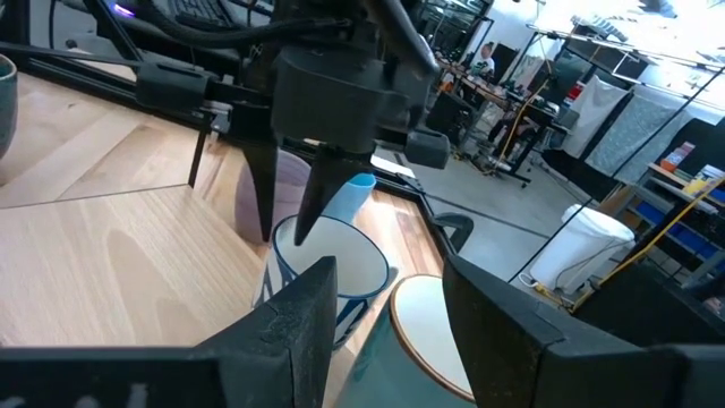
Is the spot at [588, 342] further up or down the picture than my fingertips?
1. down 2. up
1.
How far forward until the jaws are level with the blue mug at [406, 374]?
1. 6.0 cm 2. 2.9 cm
1.
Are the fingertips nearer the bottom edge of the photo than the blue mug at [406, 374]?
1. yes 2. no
2.
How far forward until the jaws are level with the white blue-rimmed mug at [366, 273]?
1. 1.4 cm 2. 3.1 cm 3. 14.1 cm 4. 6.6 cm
3.
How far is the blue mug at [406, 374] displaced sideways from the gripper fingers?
1.5 cm right
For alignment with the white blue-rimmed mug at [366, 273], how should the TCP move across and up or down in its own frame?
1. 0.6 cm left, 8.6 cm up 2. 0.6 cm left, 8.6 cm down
2.
